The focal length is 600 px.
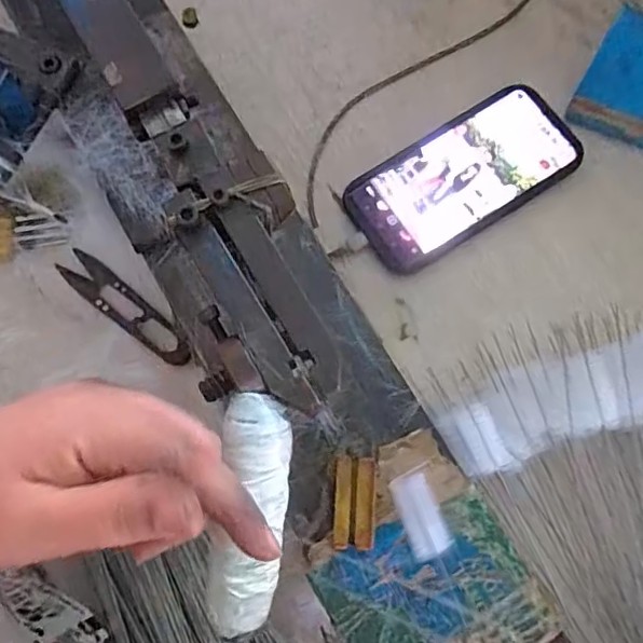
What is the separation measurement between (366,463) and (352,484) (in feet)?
0.05

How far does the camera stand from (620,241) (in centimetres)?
42.8

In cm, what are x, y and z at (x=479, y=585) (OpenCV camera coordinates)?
(8.7, 14.5, 32.9)

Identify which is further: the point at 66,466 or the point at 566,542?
the point at 566,542

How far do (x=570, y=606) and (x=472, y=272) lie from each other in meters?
0.22

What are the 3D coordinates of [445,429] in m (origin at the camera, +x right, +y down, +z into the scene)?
(0.074, 0.065, 0.359)

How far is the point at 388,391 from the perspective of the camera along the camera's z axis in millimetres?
359

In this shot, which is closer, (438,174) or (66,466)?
(66,466)

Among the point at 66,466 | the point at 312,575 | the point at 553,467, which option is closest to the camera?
the point at 66,466

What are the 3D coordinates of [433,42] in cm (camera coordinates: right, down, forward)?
(8.8, -22.0, 47.2)

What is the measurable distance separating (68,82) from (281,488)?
31.6 cm

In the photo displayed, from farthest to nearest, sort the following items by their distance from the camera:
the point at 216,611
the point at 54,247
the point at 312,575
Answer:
the point at 54,247 > the point at 312,575 > the point at 216,611

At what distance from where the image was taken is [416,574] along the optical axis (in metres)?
0.33

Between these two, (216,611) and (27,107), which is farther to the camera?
(27,107)

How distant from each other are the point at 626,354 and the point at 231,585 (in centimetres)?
24.8

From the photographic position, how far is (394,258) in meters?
0.42

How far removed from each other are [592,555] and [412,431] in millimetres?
139

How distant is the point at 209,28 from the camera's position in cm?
49.0

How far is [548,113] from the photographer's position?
452 millimetres

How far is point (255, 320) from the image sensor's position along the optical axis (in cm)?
25.7

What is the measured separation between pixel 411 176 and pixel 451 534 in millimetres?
246

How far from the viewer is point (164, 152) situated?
0.920ft

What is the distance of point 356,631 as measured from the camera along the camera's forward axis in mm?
325
